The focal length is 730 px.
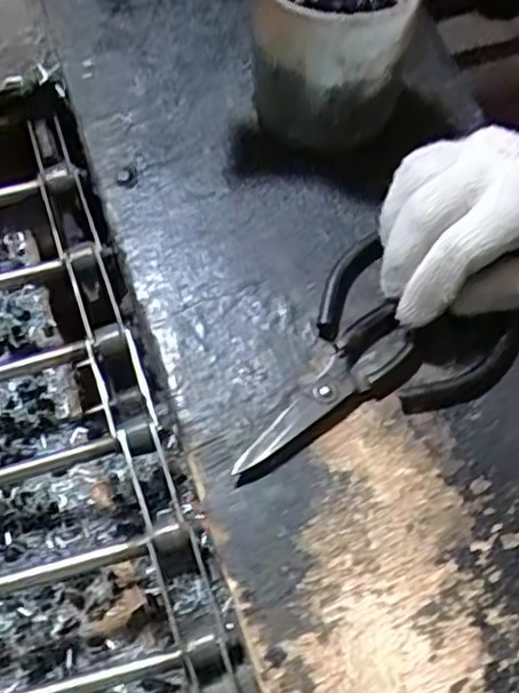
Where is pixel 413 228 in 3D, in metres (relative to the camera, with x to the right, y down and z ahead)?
(0.079, -0.060, 0.392)

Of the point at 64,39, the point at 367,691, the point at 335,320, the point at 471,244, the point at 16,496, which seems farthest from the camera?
the point at 64,39

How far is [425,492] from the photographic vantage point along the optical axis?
377 millimetres

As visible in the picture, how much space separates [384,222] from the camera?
0.416 metres

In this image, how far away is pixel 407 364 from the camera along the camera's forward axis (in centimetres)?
40.7

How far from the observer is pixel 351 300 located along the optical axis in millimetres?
426

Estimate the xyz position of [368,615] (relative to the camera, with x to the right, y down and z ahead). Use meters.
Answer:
(0.054, 0.132, 0.347)

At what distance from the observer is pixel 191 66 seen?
0.506 meters

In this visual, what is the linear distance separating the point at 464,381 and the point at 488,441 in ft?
0.115

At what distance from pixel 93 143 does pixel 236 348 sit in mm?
165

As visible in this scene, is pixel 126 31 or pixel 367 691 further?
pixel 126 31

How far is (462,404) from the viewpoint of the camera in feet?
1.307

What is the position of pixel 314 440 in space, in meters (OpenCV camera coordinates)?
(0.029, 0.051, 0.386)

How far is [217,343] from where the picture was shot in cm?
41.3

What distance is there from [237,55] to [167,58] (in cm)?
4.6

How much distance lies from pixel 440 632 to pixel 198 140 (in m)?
0.324

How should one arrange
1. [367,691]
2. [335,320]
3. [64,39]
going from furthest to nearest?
[64,39], [335,320], [367,691]

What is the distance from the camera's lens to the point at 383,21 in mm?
396

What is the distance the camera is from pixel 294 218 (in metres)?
0.453

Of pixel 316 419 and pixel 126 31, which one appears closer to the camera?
pixel 316 419

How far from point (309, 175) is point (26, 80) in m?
0.206

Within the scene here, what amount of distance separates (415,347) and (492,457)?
0.073m
